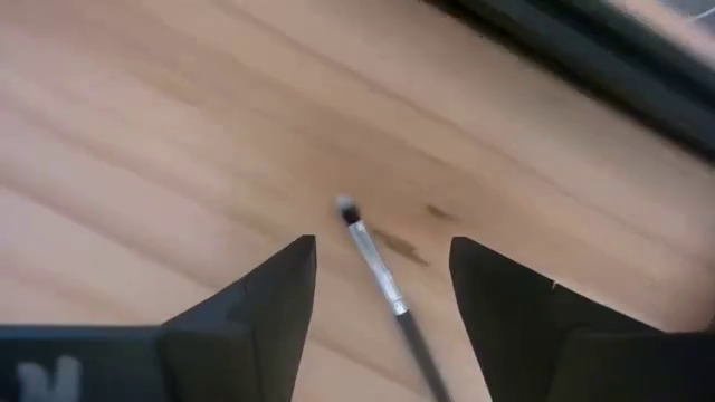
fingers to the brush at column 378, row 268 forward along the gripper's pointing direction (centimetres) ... 3
